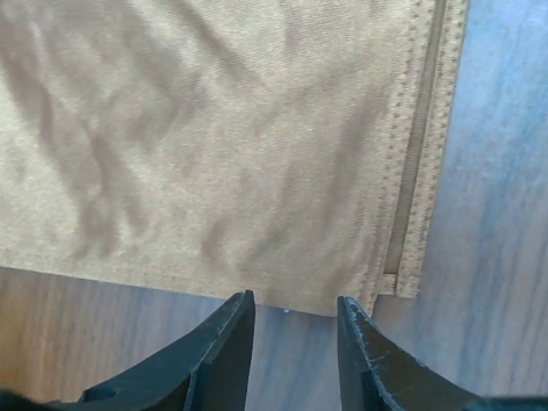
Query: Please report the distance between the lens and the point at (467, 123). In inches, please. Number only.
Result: 6.1
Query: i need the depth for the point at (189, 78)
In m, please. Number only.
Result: 0.174
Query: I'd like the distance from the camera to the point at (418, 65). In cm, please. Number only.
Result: 15.4
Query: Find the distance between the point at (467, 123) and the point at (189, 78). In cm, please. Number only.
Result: 10.2
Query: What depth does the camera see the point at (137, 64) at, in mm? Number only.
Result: 177
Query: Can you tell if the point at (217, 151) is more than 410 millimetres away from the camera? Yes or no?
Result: No.
